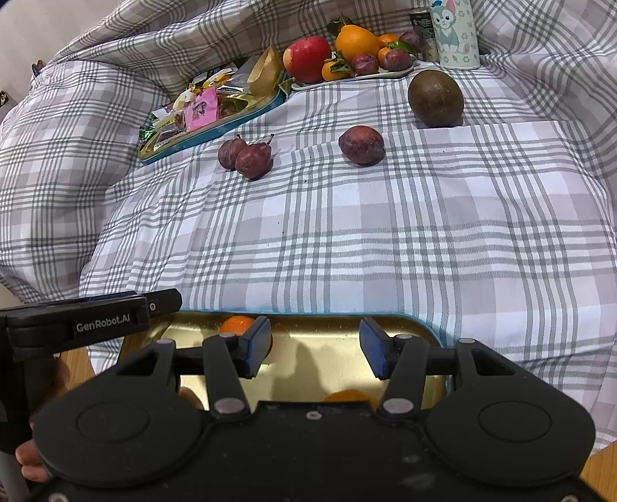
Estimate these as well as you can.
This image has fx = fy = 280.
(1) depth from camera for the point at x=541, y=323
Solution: about 0.154 m
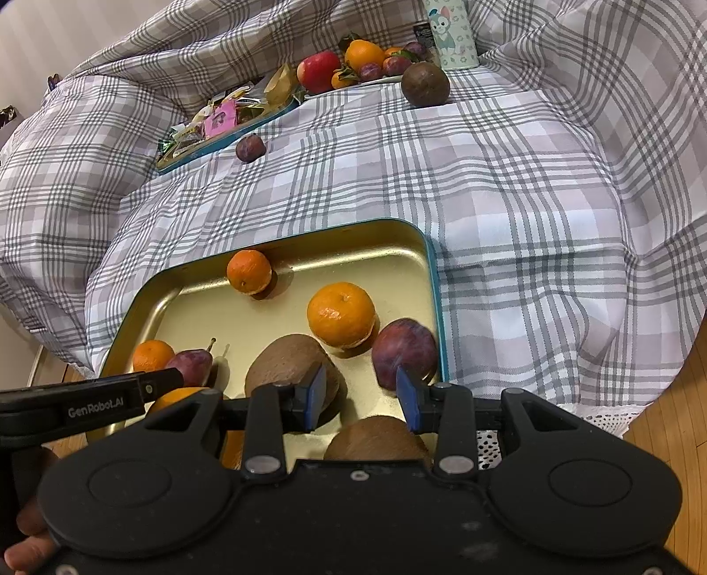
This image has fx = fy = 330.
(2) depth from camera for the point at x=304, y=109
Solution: about 0.447 m
